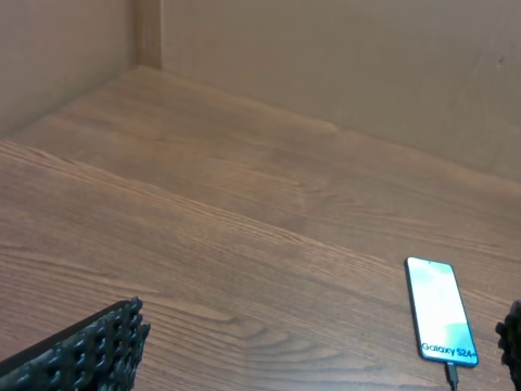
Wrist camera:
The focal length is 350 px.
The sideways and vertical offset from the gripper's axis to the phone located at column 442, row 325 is 17.2 cm right and 28.4 cm down.
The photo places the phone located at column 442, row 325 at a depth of 46.2 cm.
